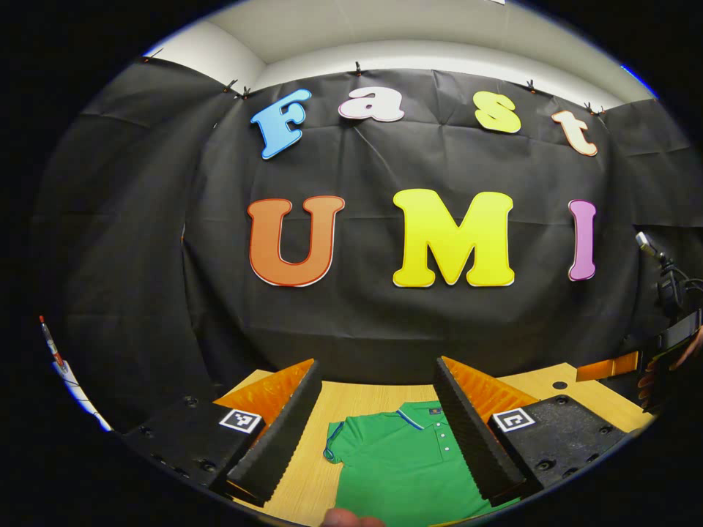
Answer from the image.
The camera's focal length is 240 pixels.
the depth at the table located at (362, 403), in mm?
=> ~492 mm
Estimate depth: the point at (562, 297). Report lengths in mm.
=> ~493 mm
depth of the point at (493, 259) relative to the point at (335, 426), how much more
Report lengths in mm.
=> ~141 mm
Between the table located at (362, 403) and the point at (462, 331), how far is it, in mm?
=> ~343 mm
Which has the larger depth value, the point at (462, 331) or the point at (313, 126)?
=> the point at (313, 126)
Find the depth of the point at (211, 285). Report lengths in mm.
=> ~628 mm
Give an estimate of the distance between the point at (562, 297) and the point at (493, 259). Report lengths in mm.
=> ~297 mm
